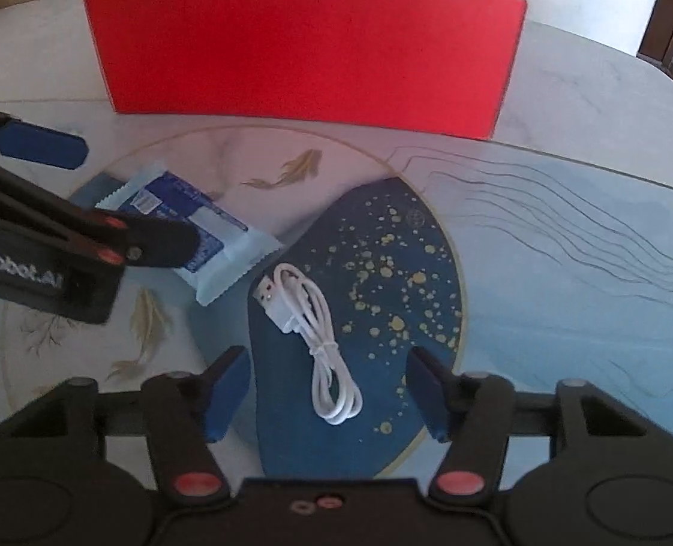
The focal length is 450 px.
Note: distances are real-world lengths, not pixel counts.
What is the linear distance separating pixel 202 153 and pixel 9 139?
0.126 m

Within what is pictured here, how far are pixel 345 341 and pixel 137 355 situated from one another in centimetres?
9.4

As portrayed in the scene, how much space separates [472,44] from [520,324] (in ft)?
0.517

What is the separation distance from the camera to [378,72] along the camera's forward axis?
0.249 metres

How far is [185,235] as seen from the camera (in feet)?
0.530

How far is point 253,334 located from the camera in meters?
0.195

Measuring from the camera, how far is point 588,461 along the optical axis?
0.190 ft

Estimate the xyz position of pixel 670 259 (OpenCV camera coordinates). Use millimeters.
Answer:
(216, -6, 229)

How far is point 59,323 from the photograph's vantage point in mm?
192

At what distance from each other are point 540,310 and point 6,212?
222 mm

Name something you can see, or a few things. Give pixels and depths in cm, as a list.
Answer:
- table [612,226]: 24.4 cm

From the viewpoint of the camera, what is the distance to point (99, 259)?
3.82 inches

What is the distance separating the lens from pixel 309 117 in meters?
0.286

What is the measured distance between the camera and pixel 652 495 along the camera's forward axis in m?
0.047

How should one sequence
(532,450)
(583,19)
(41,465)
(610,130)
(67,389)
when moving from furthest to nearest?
(583,19), (610,130), (532,450), (67,389), (41,465)

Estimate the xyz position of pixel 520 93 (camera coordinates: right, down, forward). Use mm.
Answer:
(154, -148, 328)

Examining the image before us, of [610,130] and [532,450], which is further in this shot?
[610,130]

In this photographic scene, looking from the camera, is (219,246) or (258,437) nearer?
(258,437)
